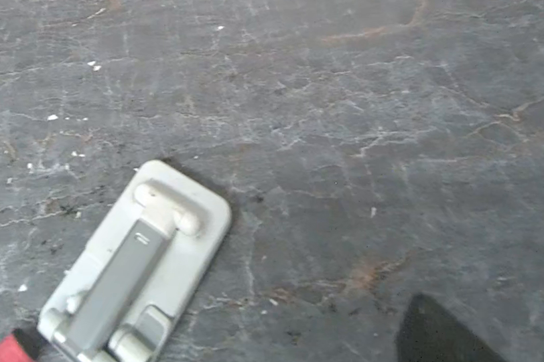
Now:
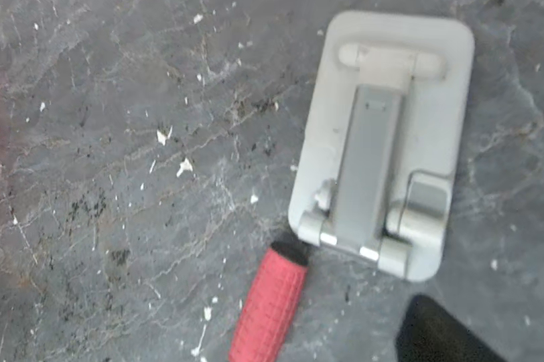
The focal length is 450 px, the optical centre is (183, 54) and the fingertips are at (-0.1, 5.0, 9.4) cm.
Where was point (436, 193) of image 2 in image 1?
[157, 329]
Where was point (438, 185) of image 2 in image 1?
[162, 322]
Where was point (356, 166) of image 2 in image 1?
[108, 283]
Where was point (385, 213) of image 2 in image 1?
[112, 331]
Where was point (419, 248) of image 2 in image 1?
out of view
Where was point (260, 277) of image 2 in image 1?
out of view
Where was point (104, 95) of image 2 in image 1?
out of view
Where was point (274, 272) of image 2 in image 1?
[3, 354]
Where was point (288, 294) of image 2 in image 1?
out of view
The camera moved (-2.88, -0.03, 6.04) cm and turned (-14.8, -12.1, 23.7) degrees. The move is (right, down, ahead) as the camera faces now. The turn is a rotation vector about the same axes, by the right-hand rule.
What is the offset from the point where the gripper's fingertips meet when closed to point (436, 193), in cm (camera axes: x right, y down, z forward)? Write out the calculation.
Same point in image 1: (157, 329)
Lens distortion: small, but non-square pixels can throw off triangulation
Estimated depth ~ 19.0 cm
Right of the camera ~ 10.7 cm
Down from the camera ~ 5.5 cm
From the fingertips = (right, down, depth) - fingertips = (10.7, 5.5, 19.0) - (-0.1, 5.0, 9.4) = (10.8, 0.5, 9.6) cm
Between the fingers? no
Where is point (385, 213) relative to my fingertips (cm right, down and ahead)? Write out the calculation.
Same point in image 1: (112, 331)
Lens distortion: small, but non-square pixels can throw off triangulation
Estimated depth ~ 19.2 cm
Right of the camera ~ 8.6 cm
Down from the camera ~ 6.4 cm
From the fingertips = (right, down, depth) - fingertips = (8.6, 6.4, 19.2) - (-0.1, 5.0, 9.4) = (8.7, 1.4, 9.8) cm
Between the fingers? no
